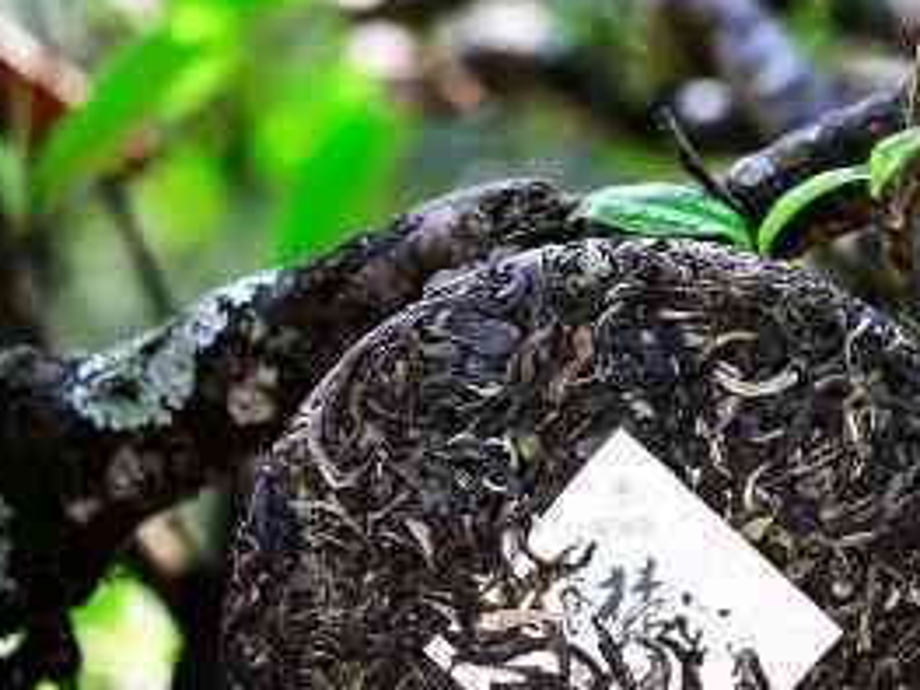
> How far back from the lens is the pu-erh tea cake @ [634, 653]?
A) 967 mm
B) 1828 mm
A
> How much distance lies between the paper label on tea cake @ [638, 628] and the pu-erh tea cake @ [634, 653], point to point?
6 mm
